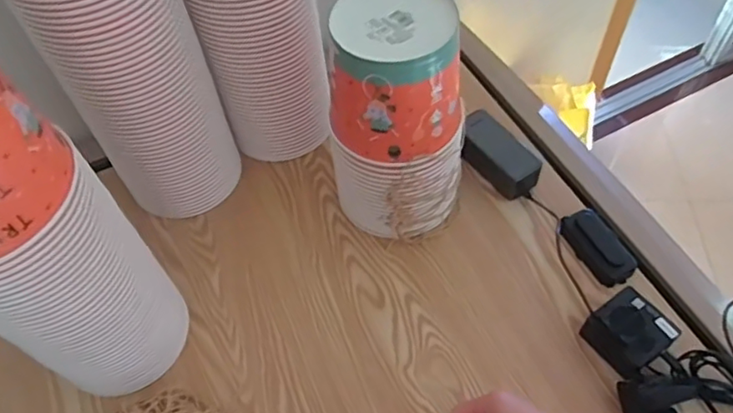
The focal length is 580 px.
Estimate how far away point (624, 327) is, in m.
0.631
